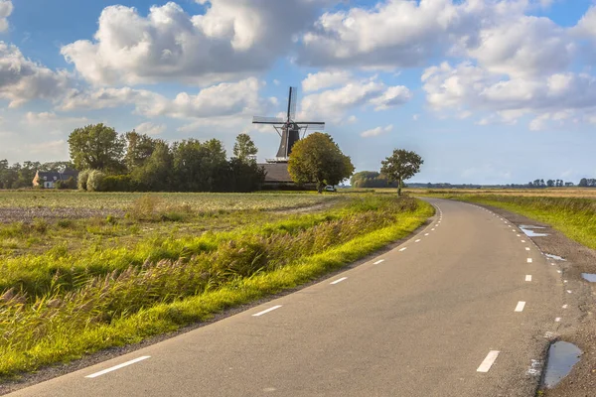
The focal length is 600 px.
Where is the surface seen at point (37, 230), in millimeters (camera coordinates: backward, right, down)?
(-28812, -12460, 1543)

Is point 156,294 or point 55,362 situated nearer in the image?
point 55,362

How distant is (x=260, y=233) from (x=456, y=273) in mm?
10248

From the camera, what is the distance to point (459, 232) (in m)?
26.9

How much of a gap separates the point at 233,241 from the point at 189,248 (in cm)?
300

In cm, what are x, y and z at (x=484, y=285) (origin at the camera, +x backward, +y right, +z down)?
(-1272, 393, 183)

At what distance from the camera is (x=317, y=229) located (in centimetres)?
2255

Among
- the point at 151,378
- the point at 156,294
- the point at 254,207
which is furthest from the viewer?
the point at 254,207

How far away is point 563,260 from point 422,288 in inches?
276

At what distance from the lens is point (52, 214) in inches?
1634

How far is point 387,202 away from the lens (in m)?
52.4

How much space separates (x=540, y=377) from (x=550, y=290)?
6.24 meters

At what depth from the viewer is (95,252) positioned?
17688 millimetres

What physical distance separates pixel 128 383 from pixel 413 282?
813cm

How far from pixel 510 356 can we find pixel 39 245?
807 inches

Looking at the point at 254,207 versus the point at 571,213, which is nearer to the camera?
the point at 571,213

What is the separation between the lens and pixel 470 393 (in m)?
5.80

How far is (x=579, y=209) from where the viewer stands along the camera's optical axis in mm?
40781

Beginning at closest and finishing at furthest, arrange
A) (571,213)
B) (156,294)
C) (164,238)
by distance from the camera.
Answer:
(156,294) < (164,238) < (571,213)

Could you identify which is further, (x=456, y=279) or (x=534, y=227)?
(x=534, y=227)

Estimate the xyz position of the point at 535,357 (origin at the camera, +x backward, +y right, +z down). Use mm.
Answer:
(-7164, 2827, 1894)

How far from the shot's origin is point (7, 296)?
400 inches

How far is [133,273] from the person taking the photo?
11750 millimetres
